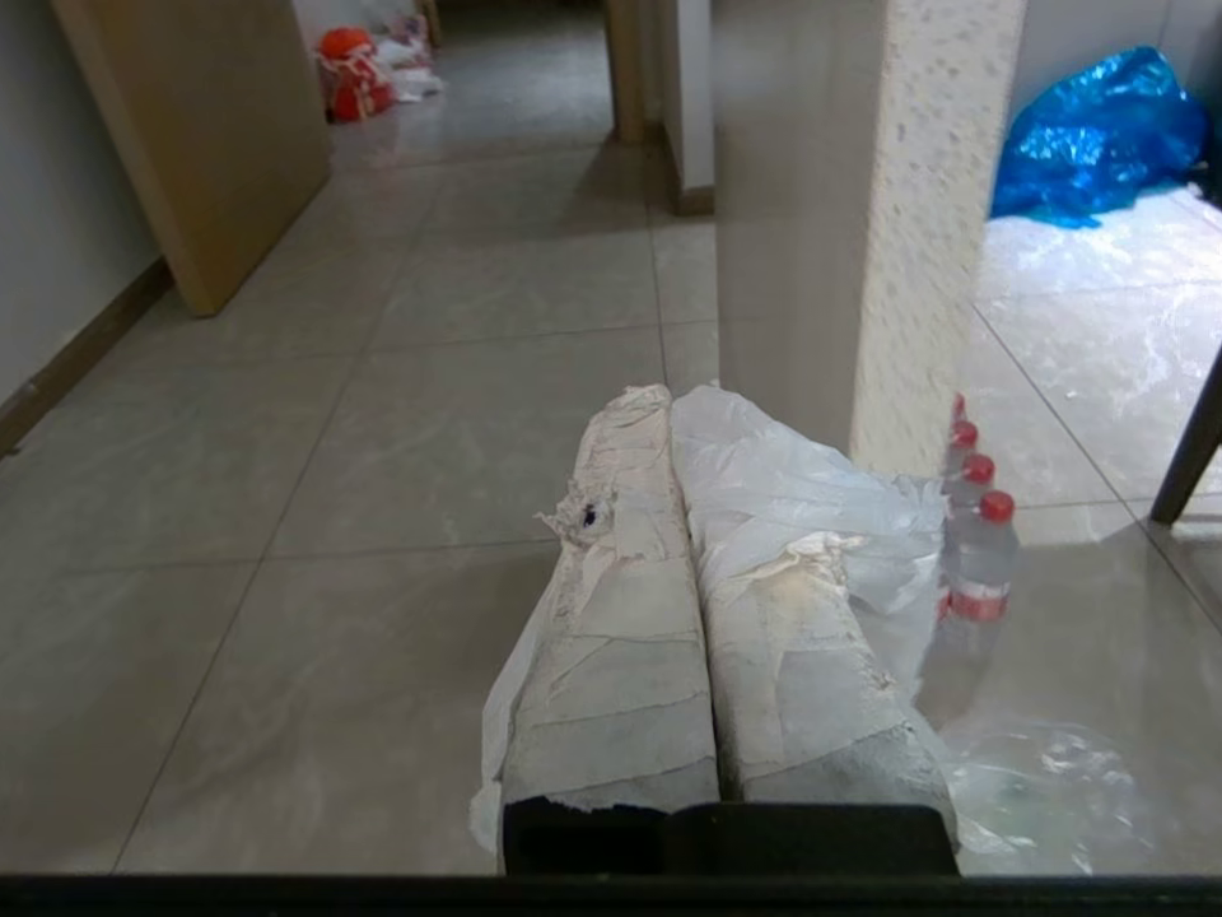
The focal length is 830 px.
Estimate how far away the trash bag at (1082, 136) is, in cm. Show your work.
Physical size ~ 32.5 cm
Edges: (1054, 84), (1122, 207)
Size in the image = sqrt((1122 - 1054)**2 + (207 - 84)**2) = 141 px
Distance from the camera = focal length * physical size / size in the image = 830 * 32.5 / 141 = 191.3 cm
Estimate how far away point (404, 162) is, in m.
2.716
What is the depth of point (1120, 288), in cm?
161.3
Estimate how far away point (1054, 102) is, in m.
1.895
